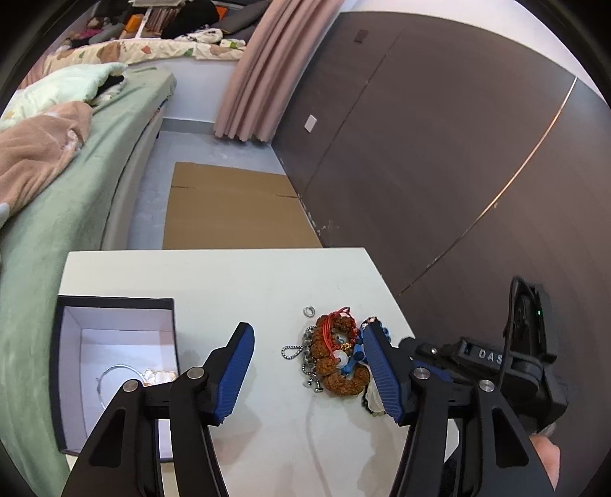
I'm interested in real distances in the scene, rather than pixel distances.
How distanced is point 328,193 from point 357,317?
0.85 metres

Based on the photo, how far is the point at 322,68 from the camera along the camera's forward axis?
105.3 centimetres

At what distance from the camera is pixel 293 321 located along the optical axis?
10.18 inches

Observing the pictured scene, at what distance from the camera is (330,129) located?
1027mm

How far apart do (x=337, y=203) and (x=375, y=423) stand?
91.3cm

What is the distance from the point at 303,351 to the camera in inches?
9.18

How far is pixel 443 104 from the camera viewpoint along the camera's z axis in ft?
1.75

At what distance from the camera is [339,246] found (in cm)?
99.8

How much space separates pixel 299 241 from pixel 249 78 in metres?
1.05

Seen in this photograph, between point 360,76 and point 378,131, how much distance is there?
0.36m

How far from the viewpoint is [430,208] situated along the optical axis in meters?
0.64

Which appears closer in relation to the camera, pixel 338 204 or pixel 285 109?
pixel 338 204

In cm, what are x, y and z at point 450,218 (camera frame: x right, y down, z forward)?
(41.4, -13.8, 57.9)

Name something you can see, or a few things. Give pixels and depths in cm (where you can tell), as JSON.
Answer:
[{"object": "green bed", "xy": [57, 199]}, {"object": "white table", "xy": [228, 283], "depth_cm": 25.3}, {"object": "silver bangle", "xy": [114, 367]}, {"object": "black box", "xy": [114, 301], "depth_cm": 13.0}, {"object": "dark panelled wall", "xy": [438, 152], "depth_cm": 58.5}, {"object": "small silver ring", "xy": [307, 311]}]

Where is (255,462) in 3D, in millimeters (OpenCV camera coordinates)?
(-44, 168, 145)

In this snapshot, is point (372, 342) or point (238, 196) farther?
point (238, 196)

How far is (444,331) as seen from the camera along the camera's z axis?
592mm

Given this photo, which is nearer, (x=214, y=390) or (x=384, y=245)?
(x=214, y=390)
